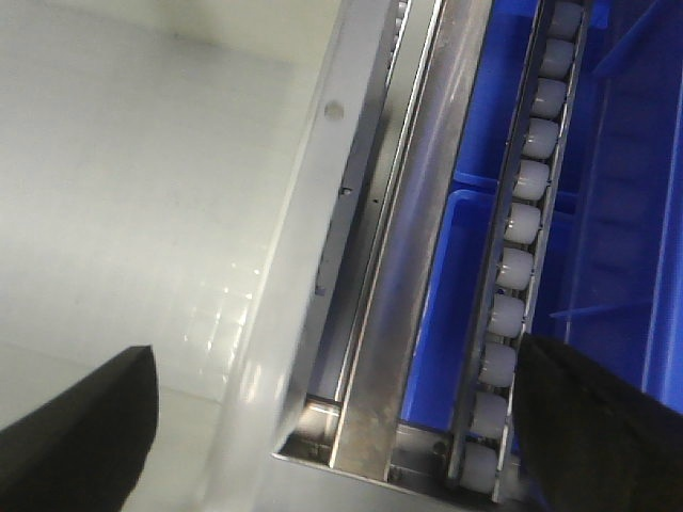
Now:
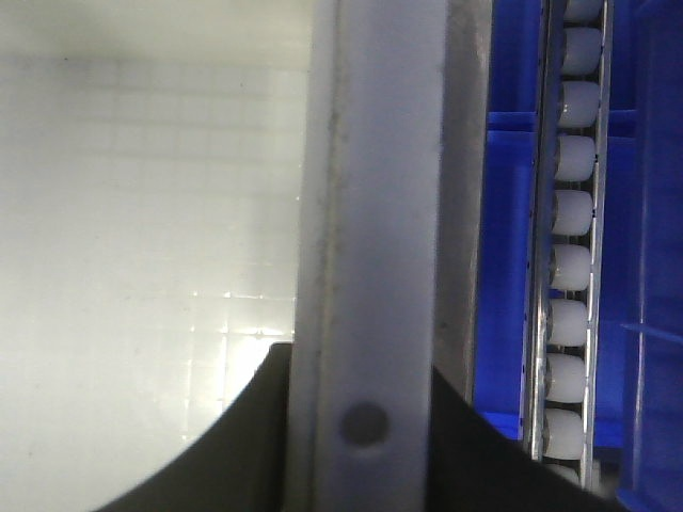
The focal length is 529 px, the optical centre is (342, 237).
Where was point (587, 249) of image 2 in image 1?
[531, 254]
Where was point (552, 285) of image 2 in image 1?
[497, 279]
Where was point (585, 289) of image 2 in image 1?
[525, 288]
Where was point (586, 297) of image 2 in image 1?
[525, 294]
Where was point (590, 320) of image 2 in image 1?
[525, 314]
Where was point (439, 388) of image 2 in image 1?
on the gripper
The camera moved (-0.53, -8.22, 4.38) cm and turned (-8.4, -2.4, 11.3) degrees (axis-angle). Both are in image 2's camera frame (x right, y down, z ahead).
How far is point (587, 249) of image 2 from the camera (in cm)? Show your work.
Match in image 1: (531, 254)
Lens distortion: small
With the camera's turn undone = (531, 254) rotated by (8.4, 2.4, -11.3) degrees = (550, 136)
Shift in y = 136 − 249 = -113 px
Pixels from centre = 136 − 237 = -101 px
Depth = (focal length × move down − pixels from centre × move ahead) / shift = (529 × (-8.22) − (-101) × 4.38) / (-113) = (-4348.38 − (-442.38)) / (-113) = -3906 / (-113) = 34.6 cm
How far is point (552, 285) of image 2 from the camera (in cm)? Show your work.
Match in image 1: (497, 279)
Lens distortion: small
With the camera's turn undone = (497, 279) rotated by (8.4, 2.4, -11.3) degrees = (519, 168)
Shift in y = 168 − 285 = -117 px
Pixels from centre = 168 − 237 = -69 px
Depth = (focal length × move down − pixels from centre × move ahead) / shift = (529 × (-8.22) − (-69) × 4.38) / (-117) = (-4348.38 − (-302.22)) / (-117) = -4046.16 / (-117) = 34.6 cm
